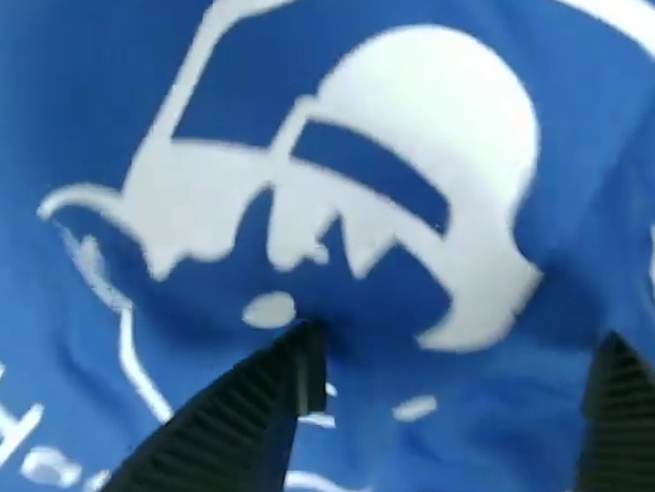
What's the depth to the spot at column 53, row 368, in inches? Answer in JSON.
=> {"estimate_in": 6.9}
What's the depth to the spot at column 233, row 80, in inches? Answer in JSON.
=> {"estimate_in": 5.8}
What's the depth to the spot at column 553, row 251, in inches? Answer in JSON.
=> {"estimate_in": 5.6}
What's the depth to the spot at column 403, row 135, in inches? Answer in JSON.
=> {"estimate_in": 5.8}
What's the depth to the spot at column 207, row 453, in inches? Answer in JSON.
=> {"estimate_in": 3.7}
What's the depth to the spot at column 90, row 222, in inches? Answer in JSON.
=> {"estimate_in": 6.4}
